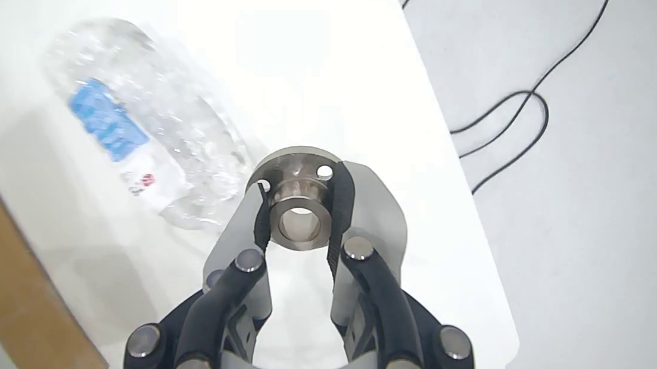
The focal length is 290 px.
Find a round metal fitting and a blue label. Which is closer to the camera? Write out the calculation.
Round metal fitting: at (295, 177), depth ≈ 12.8 cm
Blue label: at (104, 118), depth ≈ 17.7 cm
Compare the depths: 12.8 < 17.7
Closer: round metal fitting
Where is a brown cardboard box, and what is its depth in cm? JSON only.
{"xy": [6, 282], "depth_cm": 24.4}
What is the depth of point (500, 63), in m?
0.70
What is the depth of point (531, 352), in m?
0.86
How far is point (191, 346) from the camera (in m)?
0.07
